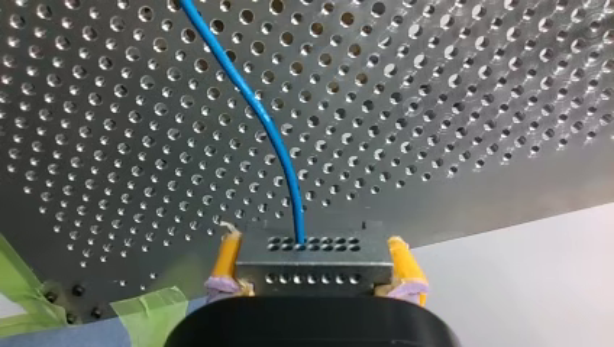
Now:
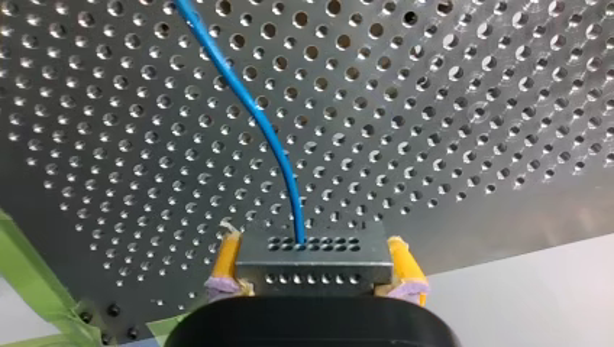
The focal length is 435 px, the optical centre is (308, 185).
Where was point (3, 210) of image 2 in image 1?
out of view
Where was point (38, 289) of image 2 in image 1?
[3, 270]
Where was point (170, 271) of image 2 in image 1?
[130, 252]
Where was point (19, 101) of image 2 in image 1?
out of view
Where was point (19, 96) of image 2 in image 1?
out of view
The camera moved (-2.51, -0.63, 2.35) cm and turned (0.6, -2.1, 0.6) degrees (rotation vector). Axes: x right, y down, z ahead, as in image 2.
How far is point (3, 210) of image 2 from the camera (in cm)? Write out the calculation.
In image 1: out of view, so can't triangulate
Estimated depth ≈ 33.1 cm
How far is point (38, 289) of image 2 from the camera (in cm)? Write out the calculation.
In image 1: (3, 270)
Lens distortion: small
Without the rotation = (3, 270) rotated by (-0.6, 2.1, -0.6) degrees = (26, 276)
Disparity in y = 276 - 289 = -13 px
Pixels from centre = 276 - 185 = 91 px
Depth = (focal length · move down - pixels from centre · move ahead) / disparity = (435 · (-0.63) - 91 · 2.35) / (-13) = (-274.05 - 213.85) / (-13) = -487.9 / (-13) = 37.5 cm
